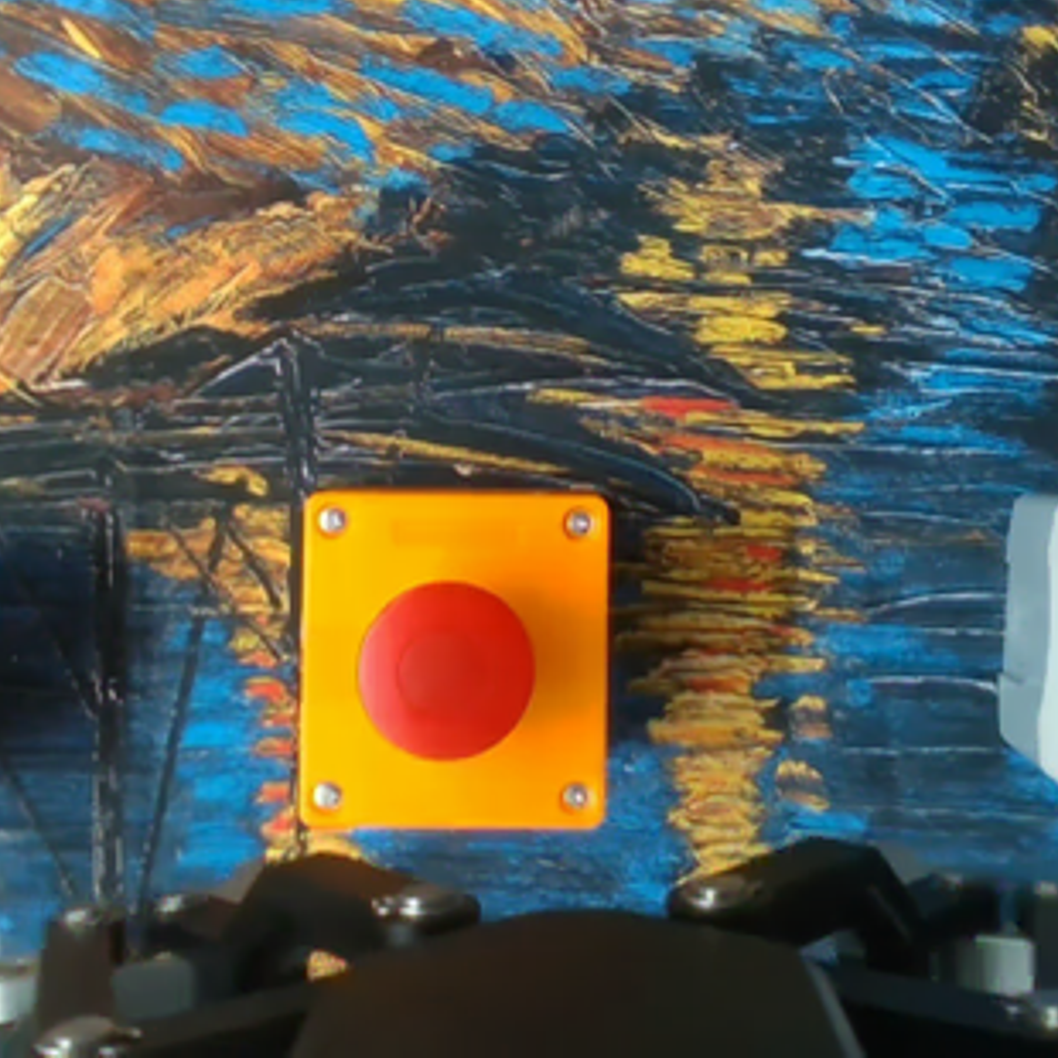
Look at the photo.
Please report the distance between the lens and the red button. Roughly is fine. Roughly 34 cm
How wide is the red button from the gripper's point of view? Roughly is fine. Roughly 4 cm
